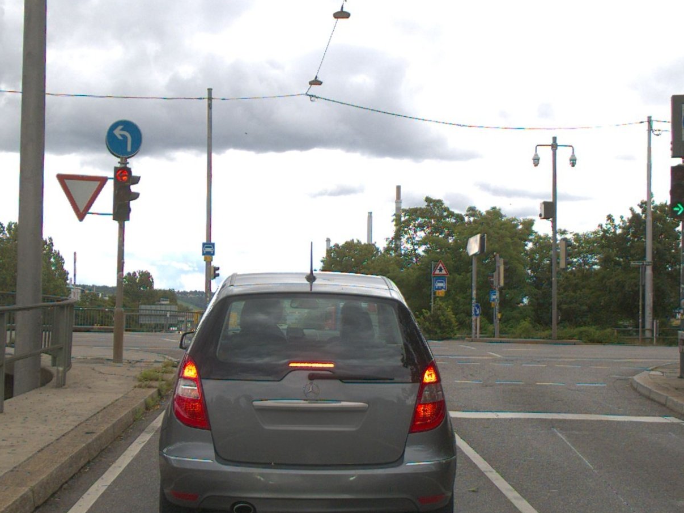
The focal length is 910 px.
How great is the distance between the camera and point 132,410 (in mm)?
9489

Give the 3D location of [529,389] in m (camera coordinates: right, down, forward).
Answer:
(2.95, 2.00, 14.47)

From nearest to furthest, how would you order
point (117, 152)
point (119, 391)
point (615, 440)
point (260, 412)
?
point (260, 412), point (615, 440), point (119, 391), point (117, 152)

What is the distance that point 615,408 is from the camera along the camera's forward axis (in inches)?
480

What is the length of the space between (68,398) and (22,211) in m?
2.52

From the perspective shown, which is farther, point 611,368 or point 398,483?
point 611,368

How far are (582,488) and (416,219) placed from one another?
2632 inches

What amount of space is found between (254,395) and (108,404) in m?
5.36

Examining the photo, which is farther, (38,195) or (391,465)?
(38,195)

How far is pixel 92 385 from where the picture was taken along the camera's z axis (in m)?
11.7

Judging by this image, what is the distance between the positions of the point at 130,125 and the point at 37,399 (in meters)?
6.23

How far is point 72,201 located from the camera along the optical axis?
48.9ft

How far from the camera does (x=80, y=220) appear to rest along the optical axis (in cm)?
1463

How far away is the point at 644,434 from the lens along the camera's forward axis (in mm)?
9832

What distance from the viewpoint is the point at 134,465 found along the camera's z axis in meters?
7.42

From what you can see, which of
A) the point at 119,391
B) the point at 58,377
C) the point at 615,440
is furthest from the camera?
the point at 58,377

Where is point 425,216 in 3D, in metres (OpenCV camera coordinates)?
(6.63, -3.03, 73.33)

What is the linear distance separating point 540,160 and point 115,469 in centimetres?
2442

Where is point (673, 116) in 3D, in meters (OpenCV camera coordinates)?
(5.61, -2.26, 15.68)

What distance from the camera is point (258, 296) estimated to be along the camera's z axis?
205 inches

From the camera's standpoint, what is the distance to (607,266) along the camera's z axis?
52599mm

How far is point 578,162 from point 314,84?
9.67 metres

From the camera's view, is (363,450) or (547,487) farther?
(547,487)
